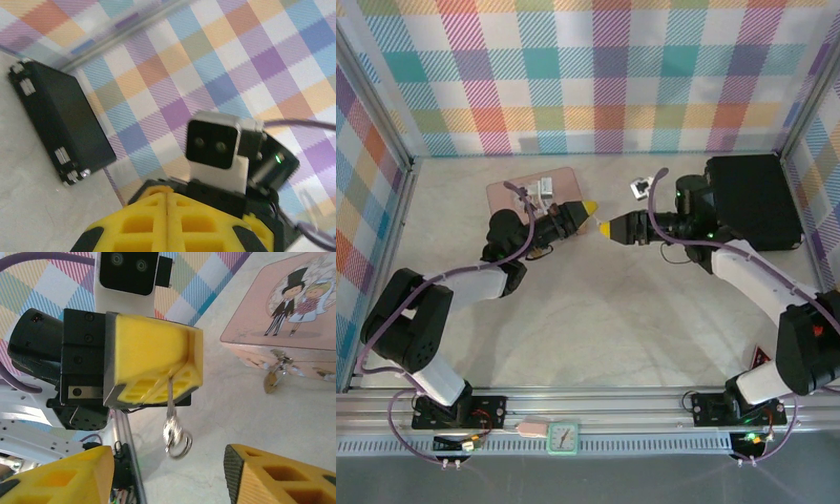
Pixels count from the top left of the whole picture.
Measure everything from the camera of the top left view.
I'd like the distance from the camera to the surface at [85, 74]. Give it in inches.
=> 29.3 in
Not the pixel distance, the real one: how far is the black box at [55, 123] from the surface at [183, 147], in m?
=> 0.412 m
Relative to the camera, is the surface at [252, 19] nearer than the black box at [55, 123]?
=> no
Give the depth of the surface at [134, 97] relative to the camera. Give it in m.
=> 0.729 m
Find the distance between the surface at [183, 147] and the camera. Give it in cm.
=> 71.3 cm
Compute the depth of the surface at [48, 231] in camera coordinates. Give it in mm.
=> 355 mm
